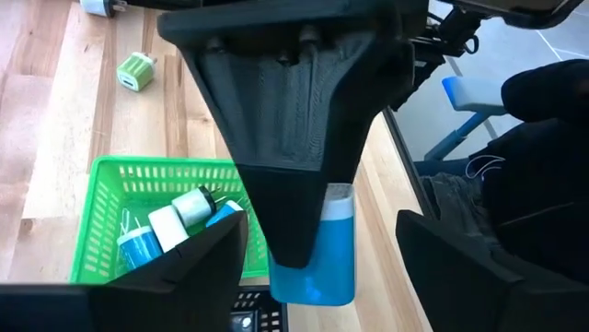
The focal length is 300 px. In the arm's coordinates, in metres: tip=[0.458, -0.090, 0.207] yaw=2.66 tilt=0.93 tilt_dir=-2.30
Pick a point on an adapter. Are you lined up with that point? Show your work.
Adapter: pixel (328, 248)
Where the gripper would land if lowered straight down: (324, 220)
Error right in the picture ≈ -0.002 m
Error up in the picture ≈ -0.012 m
Picture right, in the arm's axes = (cos(yaw), sin(yaw)) = (cos(2.66), sin(2.66)) = (-0.886, 0.463)
Picture up, in the arm's axes = (-sin(yaw), cos(yaw)) = (-0.463, -0.886)
Move = error right · picture right + error up · picture up = -0.002 · (-0.886, 0.463) + (-0.012) · (-0.463, -0.886) = (0.007, 0.010) m
Target = tip + move = (0.458, -0.090) + (0.007, 0.010) = (0.465, -0.080) m
Distance to move = √(0.007² + 0.010²) = 0.012 m
Lined up (within 0.02 m)? 0.012 < 0.02, so yes
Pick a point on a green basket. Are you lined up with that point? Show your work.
Green basket: pixel (109, 212)
Where the gripper would land if lowered straight down: (324, 220)
Error right in the picture ≈ -0.127 m
Error up in the picture ≈ 0.066 m
Picture right, in the arm's axes = (cos(yaw), sin(yaw)) = (cos(2.66), sin(2.66)) = (-0.886, 0.463)
Picture up, in the arm's axes = (-sin(yaw), cos(yaw)) = (-0.463, -0.886)
Move = error right · picture right + error up · picture up = -0.127 · (-0.886, 0.463) + 0.066 · (-0.463, -0.886) = (0.082, -0.117) m
Target = tip + move = (0.458, -0.090) + (0.082, -0.117) = (0.540, -0.207) m
Distance to move = √(0.082² + (-0.117)²) = 0.143 m
Lined up (within 0.02 m)? 0.143 ≥ 0.02, so no
